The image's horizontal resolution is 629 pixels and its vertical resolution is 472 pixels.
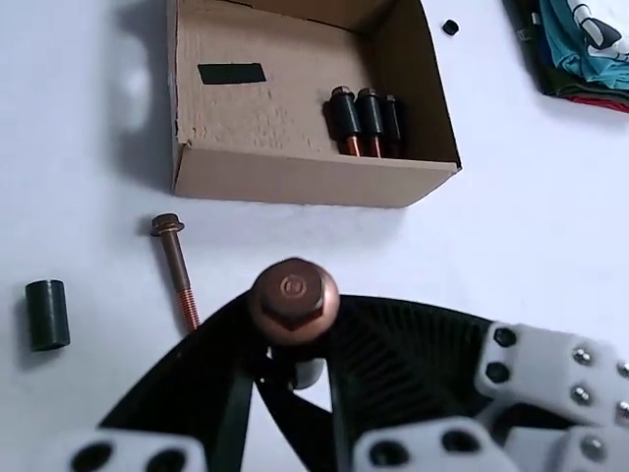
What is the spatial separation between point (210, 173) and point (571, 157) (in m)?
0.410

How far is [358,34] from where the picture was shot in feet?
1.400

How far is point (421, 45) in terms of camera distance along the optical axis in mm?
367

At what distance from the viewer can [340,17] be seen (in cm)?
41.0

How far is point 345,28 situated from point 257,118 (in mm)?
148

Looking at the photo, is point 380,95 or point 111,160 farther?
point 380,95

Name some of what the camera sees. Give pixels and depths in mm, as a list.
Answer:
- loose black sleeve (45, 315): 234 mm

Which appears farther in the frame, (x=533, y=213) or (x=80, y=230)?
(x=533, y=213)

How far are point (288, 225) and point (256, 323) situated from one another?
0.690 feet

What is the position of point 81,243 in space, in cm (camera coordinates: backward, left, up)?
(-26.8, 14.1, -0.5)

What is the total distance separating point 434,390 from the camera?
88 mm

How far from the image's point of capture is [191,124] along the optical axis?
1.065 ft

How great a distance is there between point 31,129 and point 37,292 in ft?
0.373

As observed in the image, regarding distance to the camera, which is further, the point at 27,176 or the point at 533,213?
the point at 533,213

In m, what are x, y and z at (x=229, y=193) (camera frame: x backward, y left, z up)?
(-0.300, 0.058, 0.028)

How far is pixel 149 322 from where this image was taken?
26.4 centimetres

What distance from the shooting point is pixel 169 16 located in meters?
0.294

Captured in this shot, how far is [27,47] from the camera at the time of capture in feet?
0.999
